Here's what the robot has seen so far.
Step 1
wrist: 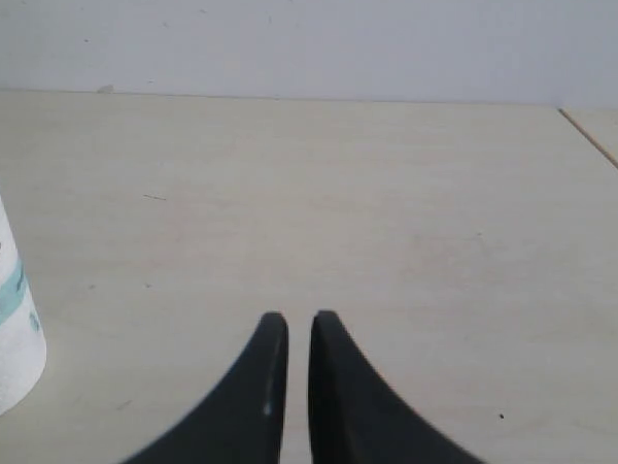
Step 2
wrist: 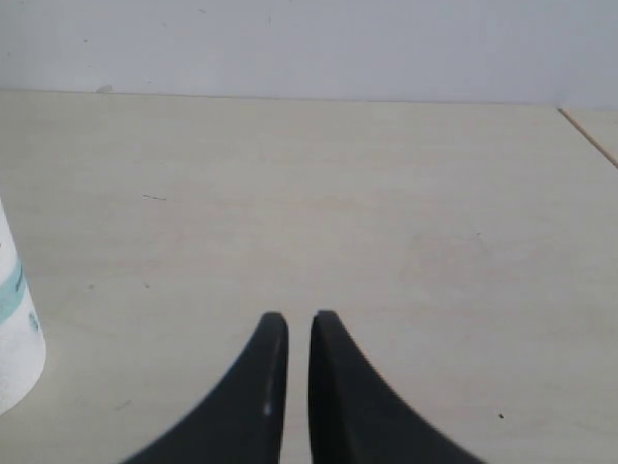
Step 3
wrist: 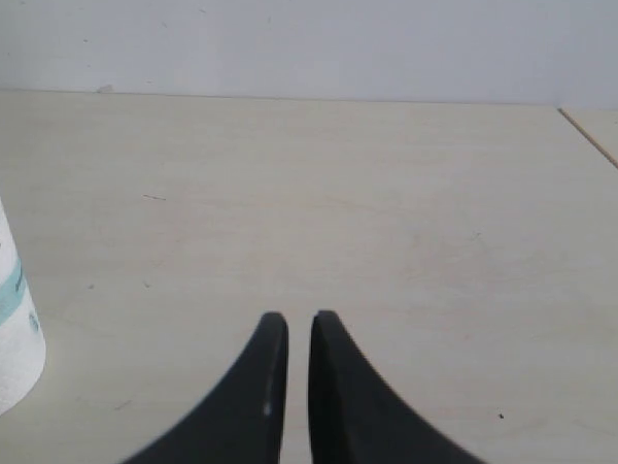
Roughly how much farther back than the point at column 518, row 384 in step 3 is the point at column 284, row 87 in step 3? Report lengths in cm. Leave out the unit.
33.0
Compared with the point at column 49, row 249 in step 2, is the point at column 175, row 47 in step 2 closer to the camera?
no
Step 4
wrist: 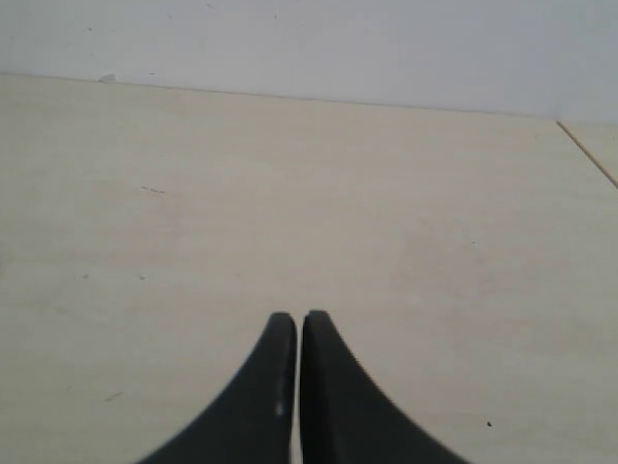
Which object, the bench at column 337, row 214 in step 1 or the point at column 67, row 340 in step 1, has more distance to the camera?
bench at column 337, row 214 in step 1
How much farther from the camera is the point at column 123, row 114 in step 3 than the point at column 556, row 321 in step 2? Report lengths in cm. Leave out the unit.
24.3
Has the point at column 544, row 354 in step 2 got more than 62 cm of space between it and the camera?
no
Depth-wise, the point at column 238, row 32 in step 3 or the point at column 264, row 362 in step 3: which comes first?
point at column 264, row 362 in step 3
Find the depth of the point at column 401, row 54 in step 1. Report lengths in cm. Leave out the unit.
62.1
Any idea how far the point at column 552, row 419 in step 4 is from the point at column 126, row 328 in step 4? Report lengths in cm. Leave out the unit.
27.0
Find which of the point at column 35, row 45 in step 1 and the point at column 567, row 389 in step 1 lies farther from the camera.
point at column 35, row 45 in step 1
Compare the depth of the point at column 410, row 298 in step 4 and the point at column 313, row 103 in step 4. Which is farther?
point at column 313, row 103 in step 4
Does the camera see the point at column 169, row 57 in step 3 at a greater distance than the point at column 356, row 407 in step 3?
yes
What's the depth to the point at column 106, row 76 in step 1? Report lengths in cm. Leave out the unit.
64.3
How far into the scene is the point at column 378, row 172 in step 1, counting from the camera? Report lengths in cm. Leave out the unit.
51.5
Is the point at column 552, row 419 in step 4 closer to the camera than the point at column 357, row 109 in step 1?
yes
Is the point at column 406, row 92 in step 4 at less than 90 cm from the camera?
yes
